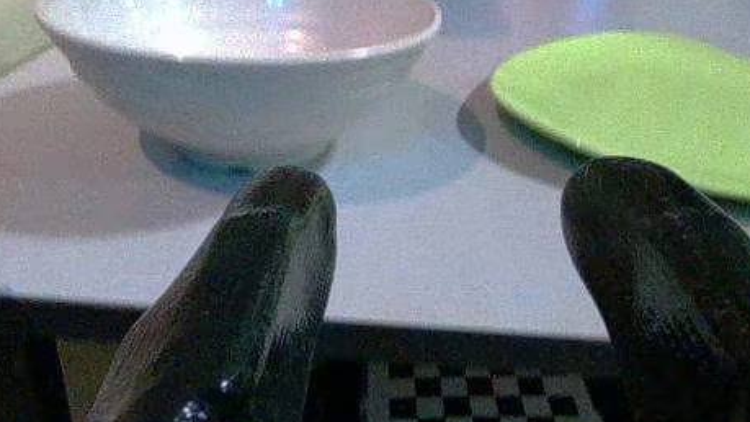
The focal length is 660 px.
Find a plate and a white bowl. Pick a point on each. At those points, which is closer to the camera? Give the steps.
Plate: at (613, 94), depth ~ 40.3 cm
White bowl: at (257, 95), depth ~ 22.2 cm
Compare the depths: 22.2 < 40.3
Answer: white bowl
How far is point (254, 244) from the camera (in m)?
0.074
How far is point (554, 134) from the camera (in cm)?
30.9
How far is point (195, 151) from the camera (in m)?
0.260
